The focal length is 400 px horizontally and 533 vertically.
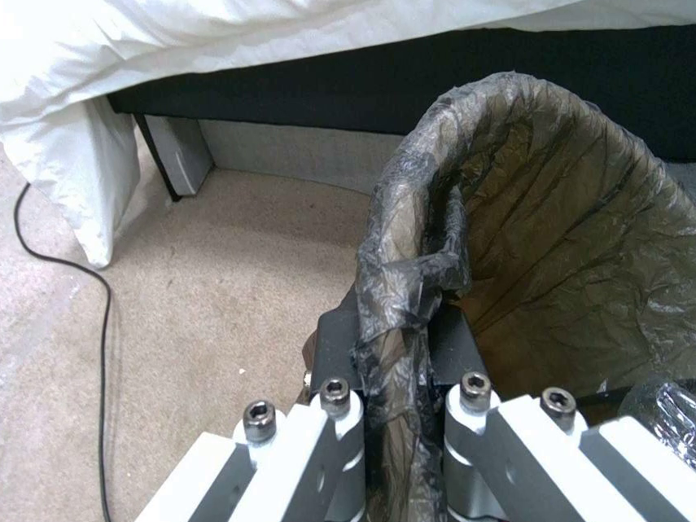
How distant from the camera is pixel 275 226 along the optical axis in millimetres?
816

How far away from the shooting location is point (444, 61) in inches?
20.08

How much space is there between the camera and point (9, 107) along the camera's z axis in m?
0.673

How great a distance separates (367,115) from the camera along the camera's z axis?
60.0cm

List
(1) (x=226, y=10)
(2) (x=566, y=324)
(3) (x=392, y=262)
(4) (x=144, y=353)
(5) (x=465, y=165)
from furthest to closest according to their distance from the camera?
(4) (x=144, y=353) → (1) (x=226, y=10) → (2) (x=566, y=324) → (5) (x=465, y=165) → (3) (x=392, y=262)

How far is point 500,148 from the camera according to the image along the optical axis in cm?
16.1

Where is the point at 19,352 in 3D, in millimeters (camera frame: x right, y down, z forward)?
(-610, 127, 736)

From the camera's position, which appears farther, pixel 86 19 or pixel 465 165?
pixel 86 19

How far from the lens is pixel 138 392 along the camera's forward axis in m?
0.650

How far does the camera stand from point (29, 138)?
0.708 meters

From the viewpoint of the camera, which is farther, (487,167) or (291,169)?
(291,169)

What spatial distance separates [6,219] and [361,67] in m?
0.977

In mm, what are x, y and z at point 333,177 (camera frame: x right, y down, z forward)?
(-30, -129, 827)

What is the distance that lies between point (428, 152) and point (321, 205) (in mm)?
701

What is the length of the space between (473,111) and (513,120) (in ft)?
0.066

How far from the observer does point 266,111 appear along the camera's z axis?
66.2 centimetres

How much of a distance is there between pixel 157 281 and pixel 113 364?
0.474 feet

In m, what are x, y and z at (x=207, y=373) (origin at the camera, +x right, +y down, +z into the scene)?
(-0.228, 0.138, 0.648)

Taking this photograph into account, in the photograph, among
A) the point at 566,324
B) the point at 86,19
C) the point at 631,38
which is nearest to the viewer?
the point at 566,324

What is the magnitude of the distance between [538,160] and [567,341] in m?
0.085

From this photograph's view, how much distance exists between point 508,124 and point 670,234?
0.084 meters

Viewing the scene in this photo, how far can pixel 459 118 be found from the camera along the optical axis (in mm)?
143

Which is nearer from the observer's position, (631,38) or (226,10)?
(631,38)
